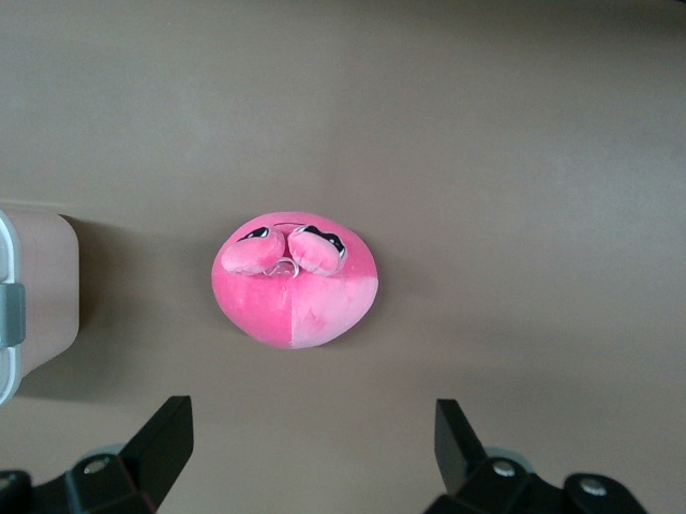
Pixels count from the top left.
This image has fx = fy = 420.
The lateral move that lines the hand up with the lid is 13 inches left.
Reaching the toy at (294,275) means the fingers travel 1 inch left, 1 inch up and 10 inches forward.
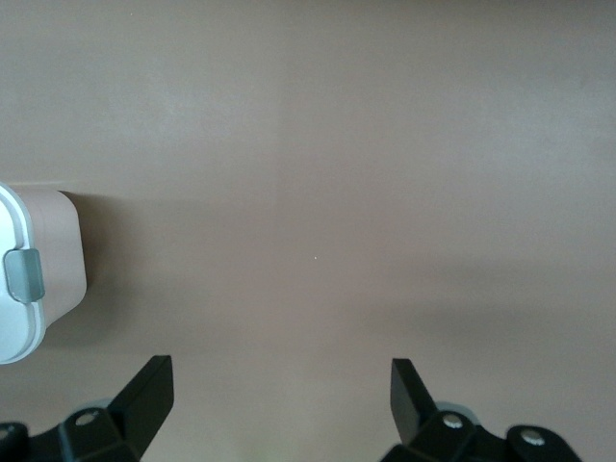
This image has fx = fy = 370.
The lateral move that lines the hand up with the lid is 13 inches left.
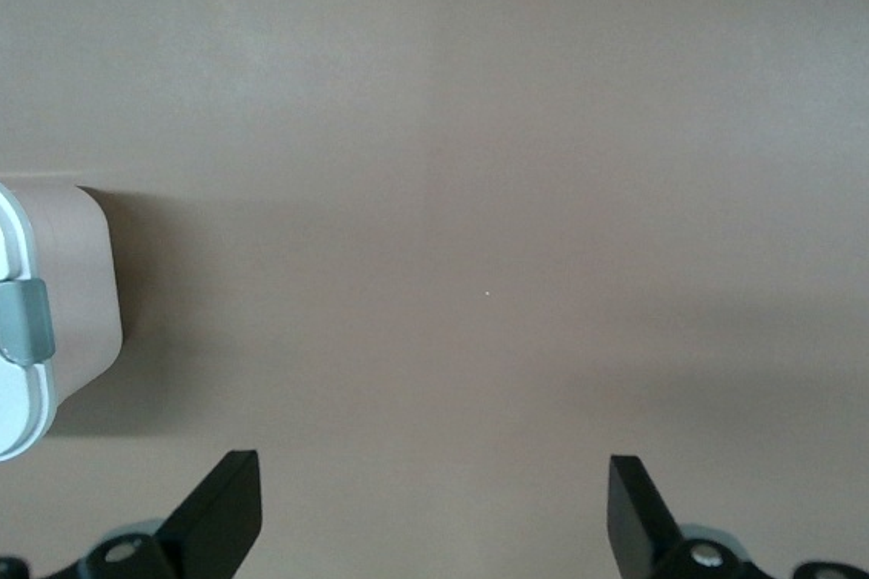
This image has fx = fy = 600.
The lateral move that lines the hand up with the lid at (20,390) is 13 inches left.
